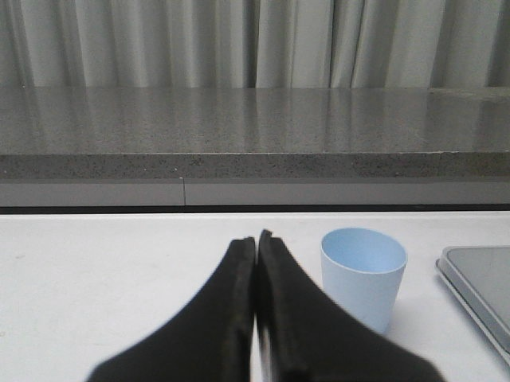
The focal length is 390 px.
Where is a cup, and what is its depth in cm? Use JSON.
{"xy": [363, 262], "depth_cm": 39.4}
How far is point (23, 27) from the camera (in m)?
1.050
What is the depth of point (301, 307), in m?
0.079
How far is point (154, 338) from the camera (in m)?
0.067
